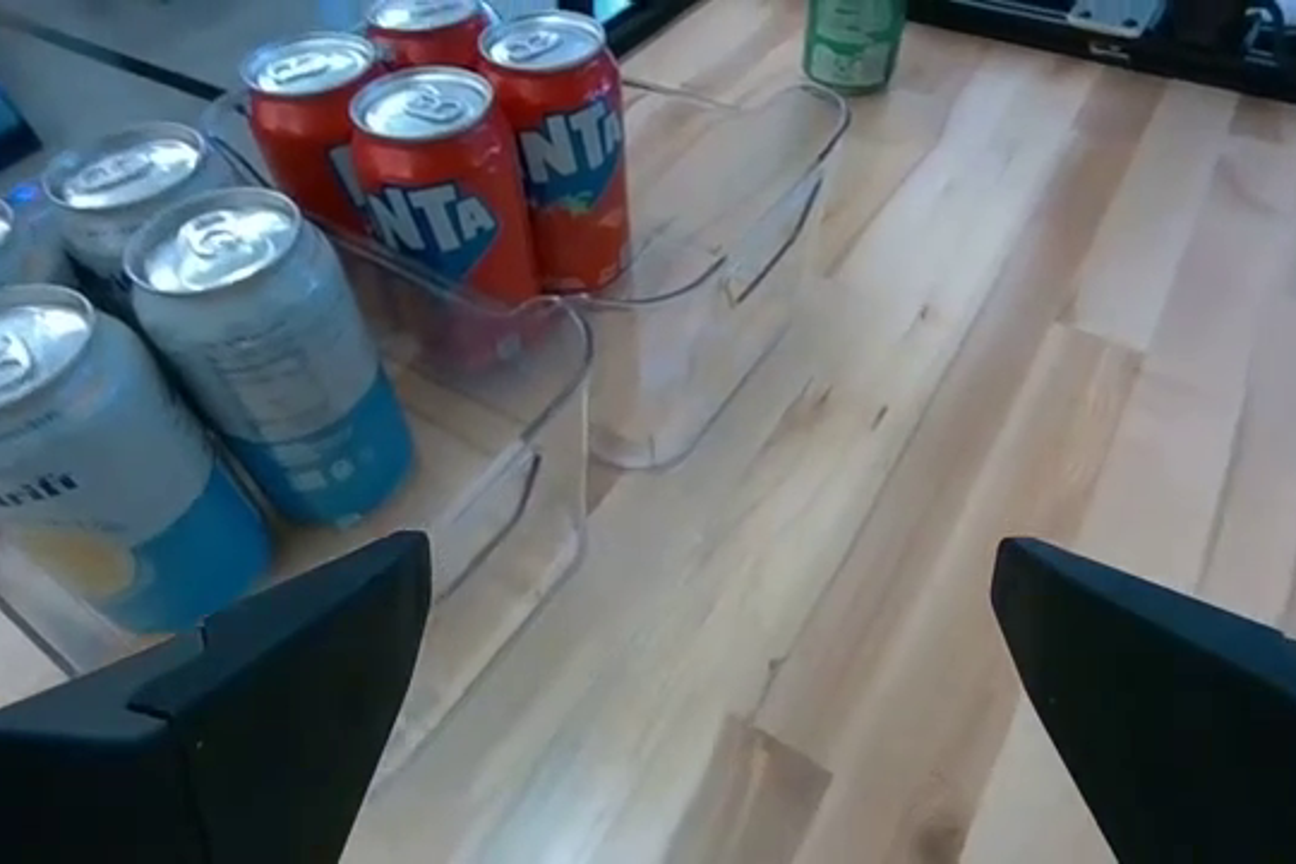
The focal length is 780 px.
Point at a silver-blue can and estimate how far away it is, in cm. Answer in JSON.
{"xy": [248, 315], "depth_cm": 24.6}
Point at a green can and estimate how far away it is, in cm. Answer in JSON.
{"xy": [836, 63], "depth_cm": 54.1}
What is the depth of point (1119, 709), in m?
0.082
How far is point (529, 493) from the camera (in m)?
0.242
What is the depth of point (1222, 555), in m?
0.307
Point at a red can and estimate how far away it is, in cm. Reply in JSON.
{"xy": [548, 61], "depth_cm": 32.4}
